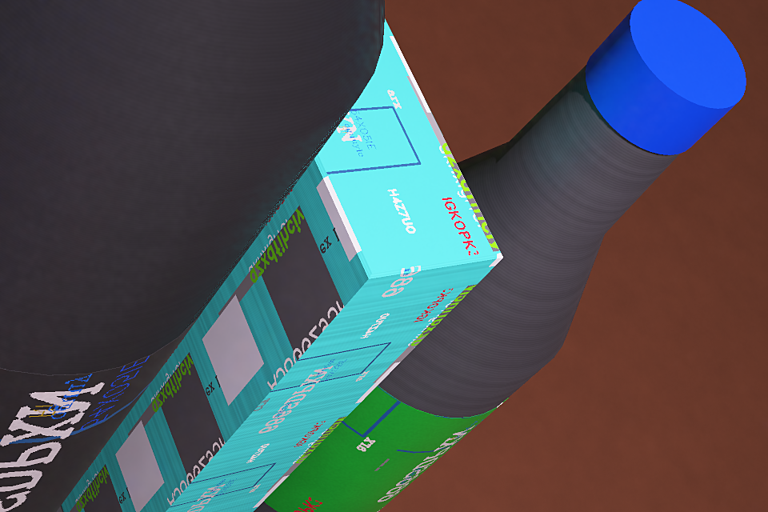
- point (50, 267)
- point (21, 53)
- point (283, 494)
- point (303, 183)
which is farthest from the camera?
point (283, 494)

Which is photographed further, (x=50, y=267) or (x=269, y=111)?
(x=50, y=267)

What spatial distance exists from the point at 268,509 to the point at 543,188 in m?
0.151

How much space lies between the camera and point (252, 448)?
36.5 centimetres

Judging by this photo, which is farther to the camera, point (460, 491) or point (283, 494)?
point (460, 491)

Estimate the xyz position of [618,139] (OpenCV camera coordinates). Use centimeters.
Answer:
(5.1, -2.5, 31.3)

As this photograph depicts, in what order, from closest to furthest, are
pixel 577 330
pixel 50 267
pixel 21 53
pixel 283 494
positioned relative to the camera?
pixel 21 53 < pixel 50 267 < pixel 283 494 < pixel 577 330

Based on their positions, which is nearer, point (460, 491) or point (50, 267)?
point (50, 267)

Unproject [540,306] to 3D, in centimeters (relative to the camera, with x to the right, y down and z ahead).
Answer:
(3.8, 1.2, 35.0)

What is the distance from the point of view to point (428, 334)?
35.5cm

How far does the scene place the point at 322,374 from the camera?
13.24 inches

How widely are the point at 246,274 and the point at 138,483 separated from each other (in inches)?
3.54

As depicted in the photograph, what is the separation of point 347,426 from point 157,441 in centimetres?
5.0

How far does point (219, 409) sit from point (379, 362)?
0.041 m

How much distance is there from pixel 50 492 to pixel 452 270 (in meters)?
0.114

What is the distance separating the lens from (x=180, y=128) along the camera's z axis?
0.226 metres

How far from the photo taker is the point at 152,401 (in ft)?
1.252

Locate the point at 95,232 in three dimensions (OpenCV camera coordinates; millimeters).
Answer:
(-49, -4, 245)

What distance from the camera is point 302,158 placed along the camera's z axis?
25.3 cm

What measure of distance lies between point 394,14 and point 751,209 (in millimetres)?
623

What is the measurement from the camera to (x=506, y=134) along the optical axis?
6.673ft

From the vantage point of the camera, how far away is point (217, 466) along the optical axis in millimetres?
366

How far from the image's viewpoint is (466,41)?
2.102 metres
